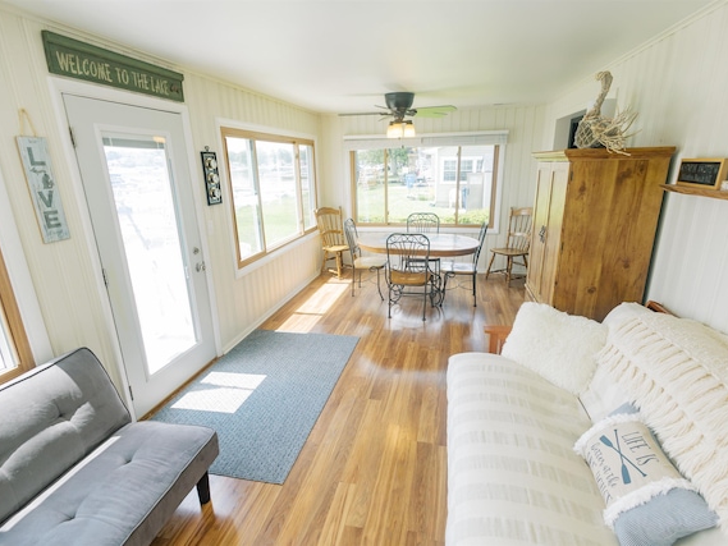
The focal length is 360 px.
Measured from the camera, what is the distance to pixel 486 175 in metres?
5.27

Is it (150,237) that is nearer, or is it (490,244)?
(150,237)

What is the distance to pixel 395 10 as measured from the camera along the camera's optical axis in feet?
5.55

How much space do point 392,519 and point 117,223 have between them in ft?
7.57

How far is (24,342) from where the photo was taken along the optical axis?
5.85ft

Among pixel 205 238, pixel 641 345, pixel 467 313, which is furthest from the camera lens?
pixel 467 313

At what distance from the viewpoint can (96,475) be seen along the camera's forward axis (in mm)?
1538

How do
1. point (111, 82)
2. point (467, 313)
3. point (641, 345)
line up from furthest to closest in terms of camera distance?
point (467, 313)
point (111, 82)
point (641, 345)

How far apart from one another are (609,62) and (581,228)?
4.74 ft

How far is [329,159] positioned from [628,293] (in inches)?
178

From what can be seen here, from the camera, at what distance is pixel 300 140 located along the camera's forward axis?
15.8ft

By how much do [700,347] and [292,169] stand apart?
176 inches

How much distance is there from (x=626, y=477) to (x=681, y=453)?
0.65ft

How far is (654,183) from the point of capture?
6.50 ft

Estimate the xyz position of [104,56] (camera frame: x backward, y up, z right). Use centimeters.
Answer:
(-211, 125, -150)

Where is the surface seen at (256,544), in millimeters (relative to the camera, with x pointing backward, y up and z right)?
(-1664, -1255, -494)

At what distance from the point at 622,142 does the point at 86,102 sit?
9.93ft

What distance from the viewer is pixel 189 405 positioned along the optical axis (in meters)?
2.62

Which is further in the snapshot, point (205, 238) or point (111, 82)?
point (205, 238)

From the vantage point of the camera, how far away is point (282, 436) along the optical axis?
231 cm

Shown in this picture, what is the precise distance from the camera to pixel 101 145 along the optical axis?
84.8 inches

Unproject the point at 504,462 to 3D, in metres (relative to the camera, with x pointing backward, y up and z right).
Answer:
(-1.44, -0.78, 0.58)

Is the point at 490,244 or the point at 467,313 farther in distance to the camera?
the point at 490,244
